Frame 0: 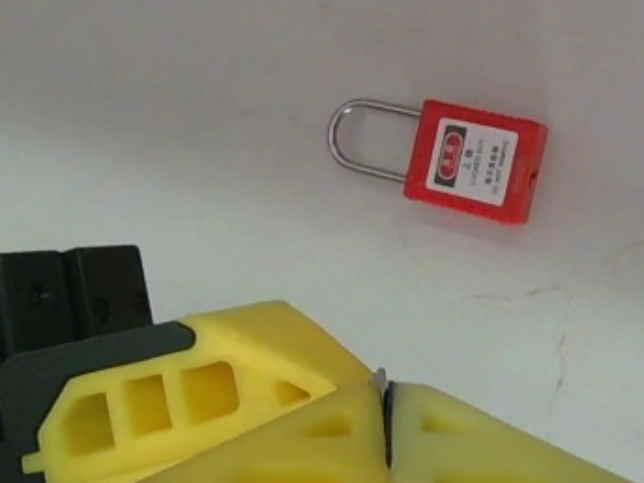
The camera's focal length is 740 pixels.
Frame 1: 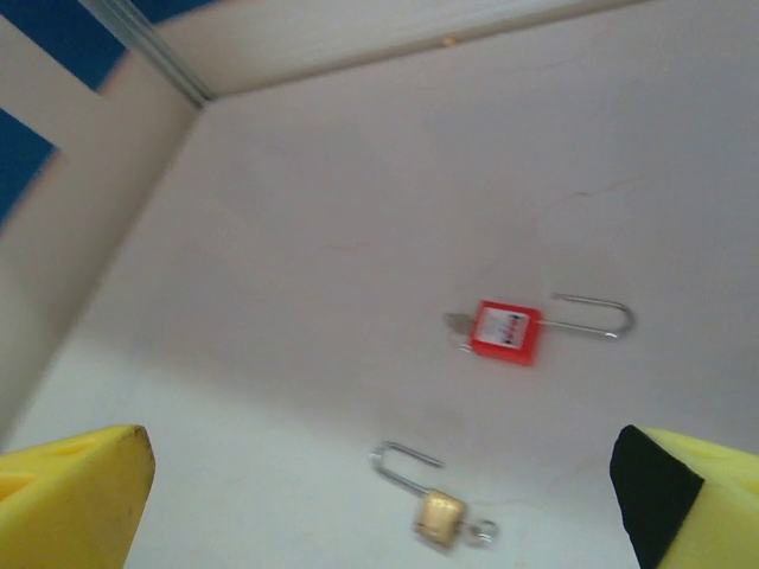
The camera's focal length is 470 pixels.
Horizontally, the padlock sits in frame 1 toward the right.
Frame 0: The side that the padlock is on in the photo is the right.
